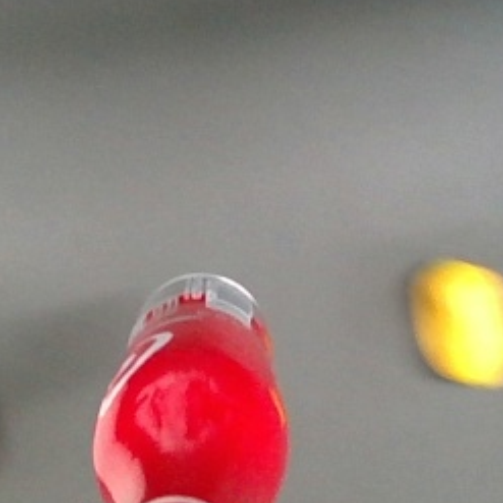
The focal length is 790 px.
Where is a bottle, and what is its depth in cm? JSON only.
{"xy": [190, 442], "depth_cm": 17.2}
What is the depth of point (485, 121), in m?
0.49
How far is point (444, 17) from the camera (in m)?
0.47
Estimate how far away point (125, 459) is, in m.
0.17
